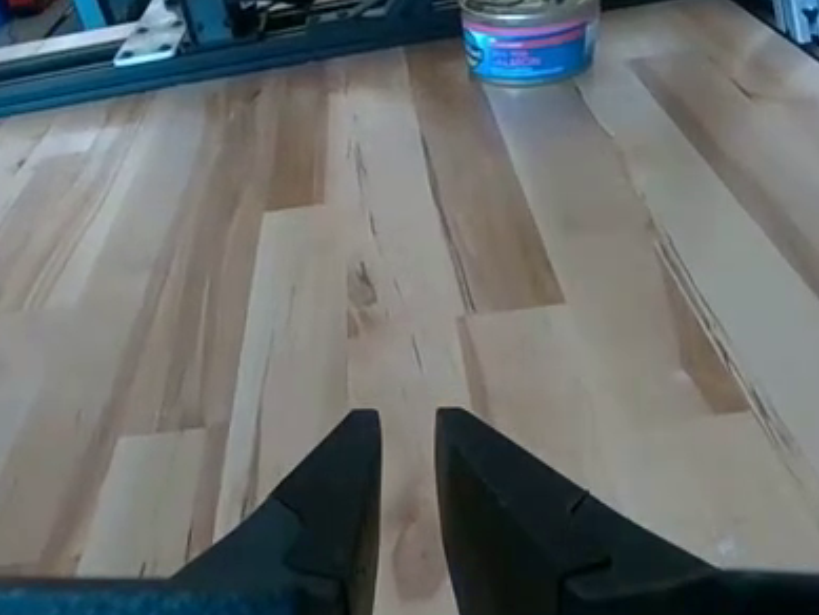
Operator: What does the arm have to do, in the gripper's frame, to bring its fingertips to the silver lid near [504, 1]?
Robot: 8.2 cm to the right, then 10.0 cm up, then 36.4 cm forward
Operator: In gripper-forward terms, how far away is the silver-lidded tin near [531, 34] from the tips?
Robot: about 34.0 cm
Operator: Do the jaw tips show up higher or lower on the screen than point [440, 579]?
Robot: higher
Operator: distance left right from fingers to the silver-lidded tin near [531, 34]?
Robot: 9.5 cm to the right
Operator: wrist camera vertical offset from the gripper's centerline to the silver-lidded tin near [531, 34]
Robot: 7.9 cm up
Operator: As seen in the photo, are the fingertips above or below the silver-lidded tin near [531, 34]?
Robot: below
